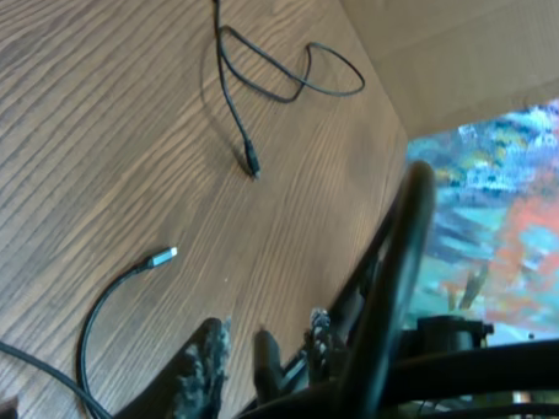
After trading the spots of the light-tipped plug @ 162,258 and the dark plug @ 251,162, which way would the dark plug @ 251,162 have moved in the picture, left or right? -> Left.
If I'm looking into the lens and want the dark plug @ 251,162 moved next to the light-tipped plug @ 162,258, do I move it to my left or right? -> Right.
